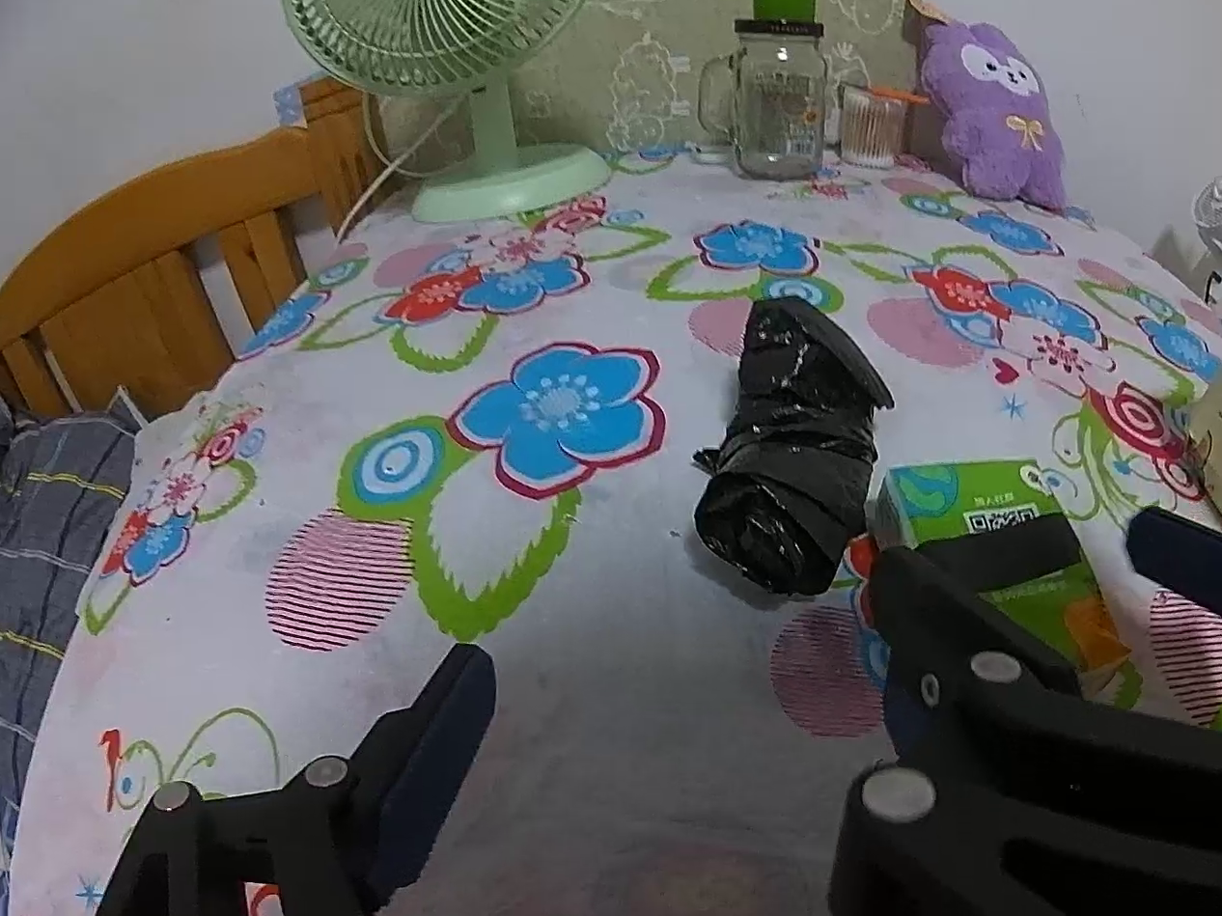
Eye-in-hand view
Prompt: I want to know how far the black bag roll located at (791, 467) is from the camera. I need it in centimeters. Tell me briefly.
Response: Measured from the camera, the black bag roll located at (791, 467) is 15.1 cm away.

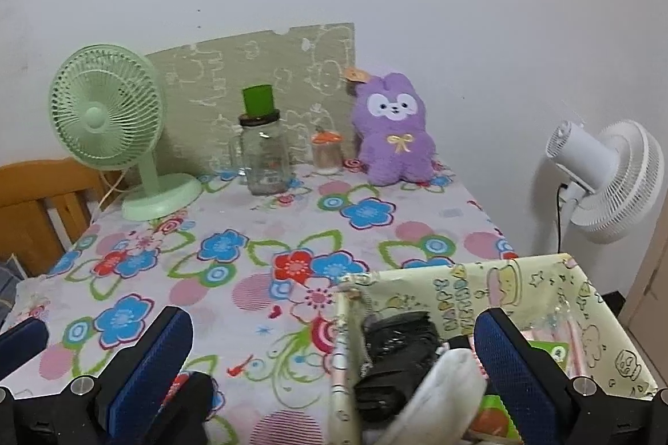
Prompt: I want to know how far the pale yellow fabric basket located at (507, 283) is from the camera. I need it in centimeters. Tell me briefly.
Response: Measured from the camera, the pale yellow fabric basket located at (507, 283) is 25.0 cm away.

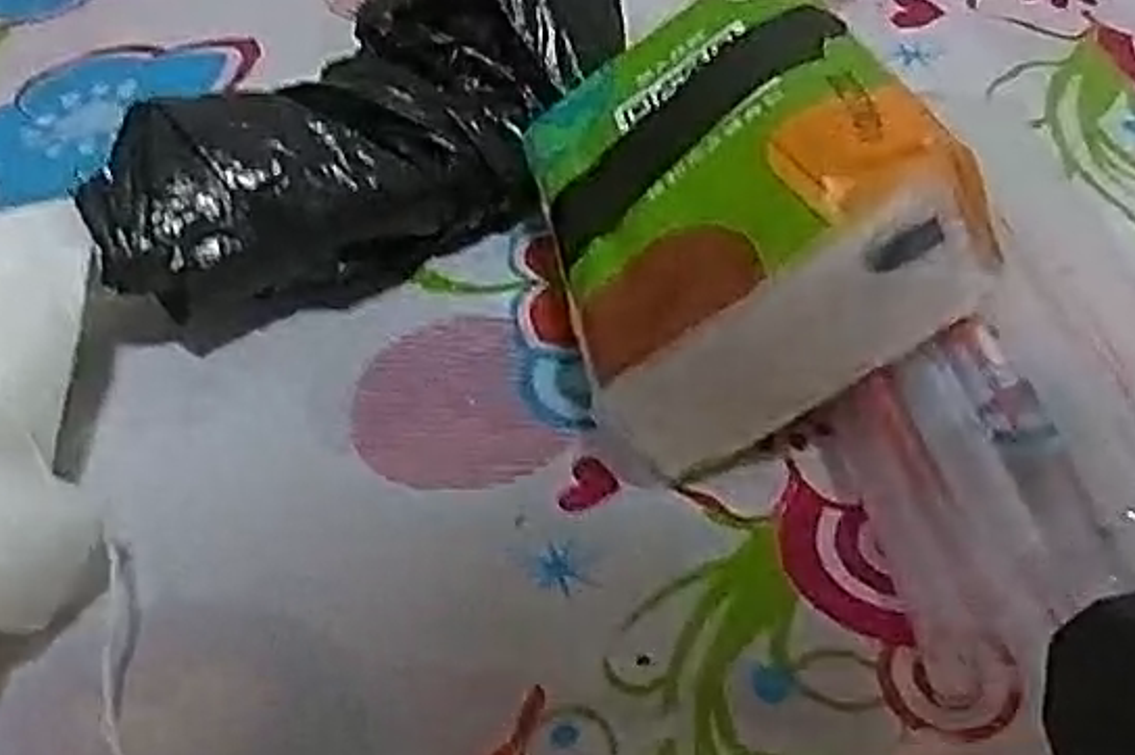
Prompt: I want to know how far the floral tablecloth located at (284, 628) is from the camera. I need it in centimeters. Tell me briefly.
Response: Measured from the camera, the floral tablecloth located at (284, 628) is 15.3 cm away.

